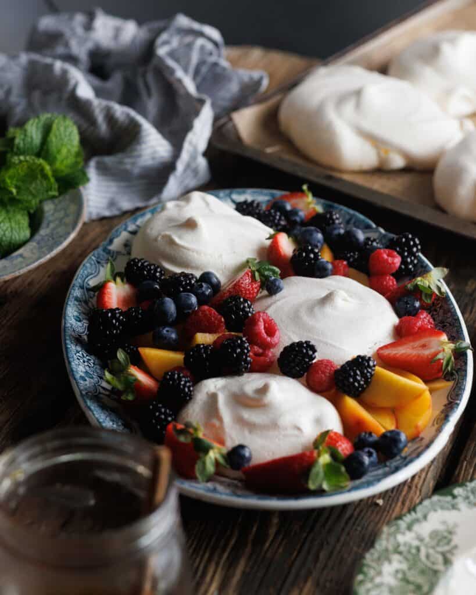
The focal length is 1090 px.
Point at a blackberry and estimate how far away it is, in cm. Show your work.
Location: (406, 253)
Opposite edges: (403, 233), (409, 275)
Size in the image = √((409 − 403)² + (275 − 233)²) = 42 px
Real size ≈ 2.8 cm
Distance from the camera = focal length × real size / size in the image = 1090 × 2.8 / 42 = 72.7 cm
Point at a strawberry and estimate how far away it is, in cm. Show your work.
Location: (423, 354)
Opposite edges: (378, 354), (471, 348)
Size in the image = √((471 − 378)² + (354 − 348)²) = 93 px
Real size ≈ 5.4 cm
Distance from the camera = focal length × real size / size in the image = 1090 × 5.4 / 93 = 63.3 cm
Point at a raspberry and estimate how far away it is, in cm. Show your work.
Location: (204, 322)
Opposite edges: (183, 326), (222, 318)
Size in the image = √((222 − 183)² + (326 − 318)²) = 40 px
Real size ≈ 2.4 cm
Distance from the camera = focal length × real size / size in the image = 1090 × 2.4 / 40 = 65.4 cm
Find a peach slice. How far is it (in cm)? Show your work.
Location: (390, 390)
Opposite edges: (361, 393), (423, 388)
Size in the image = √((423 − 361)² + (393 − 388)²) = 62 px
Real size ≈ 3.5 cm
Distance from the camera = focal length × real size / size in the image = 1090 × 3.5 / 62 = 61.5 cm
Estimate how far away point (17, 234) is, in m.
0.755
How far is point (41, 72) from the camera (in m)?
0.934
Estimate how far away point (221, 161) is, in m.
0.937
